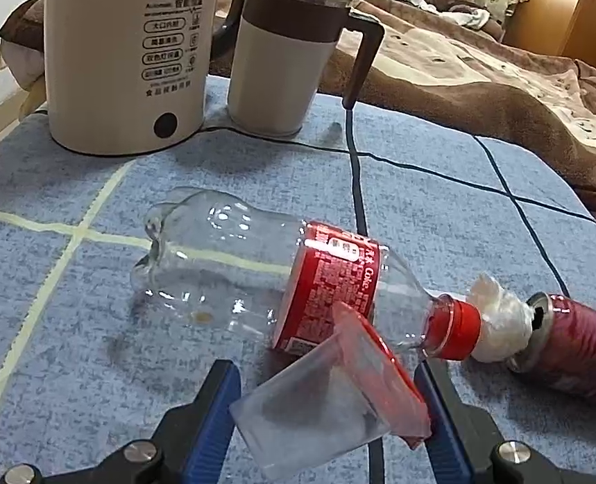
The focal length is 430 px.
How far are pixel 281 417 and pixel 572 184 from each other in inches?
26.47

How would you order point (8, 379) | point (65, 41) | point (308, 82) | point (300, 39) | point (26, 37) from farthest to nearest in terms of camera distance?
point (26, 37) → point (308, 82) → point (300, 39) → point (65, 41) → point (8, 379)

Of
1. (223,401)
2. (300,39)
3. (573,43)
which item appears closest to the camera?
(223,401)

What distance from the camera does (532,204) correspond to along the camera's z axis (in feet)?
1.207

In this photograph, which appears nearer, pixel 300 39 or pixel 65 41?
pixel 65 41

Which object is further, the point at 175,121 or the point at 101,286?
the point at 175,121

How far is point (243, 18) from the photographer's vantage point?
30.4 centimetres

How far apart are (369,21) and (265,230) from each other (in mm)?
246

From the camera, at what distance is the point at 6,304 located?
0.175m

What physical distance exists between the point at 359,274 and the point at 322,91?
0.458m

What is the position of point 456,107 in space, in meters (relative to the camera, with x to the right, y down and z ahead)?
(0.237, -0.206, 0.592)

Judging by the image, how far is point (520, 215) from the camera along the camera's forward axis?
1.127 ft

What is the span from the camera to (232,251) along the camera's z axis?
0.165 metres

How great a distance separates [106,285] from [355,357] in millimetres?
151

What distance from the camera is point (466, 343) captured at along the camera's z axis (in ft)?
0.595

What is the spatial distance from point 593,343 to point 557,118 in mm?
606

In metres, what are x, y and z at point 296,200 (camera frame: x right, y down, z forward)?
(-0.001, -0.028, 0.289)

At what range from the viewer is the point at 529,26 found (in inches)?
79.46

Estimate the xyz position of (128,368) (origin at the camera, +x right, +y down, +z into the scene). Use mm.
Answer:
(-74, 54, 169)

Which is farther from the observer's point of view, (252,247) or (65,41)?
(65,41)

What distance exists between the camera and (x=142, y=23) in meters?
0.240

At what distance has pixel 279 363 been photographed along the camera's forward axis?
189 millimetres
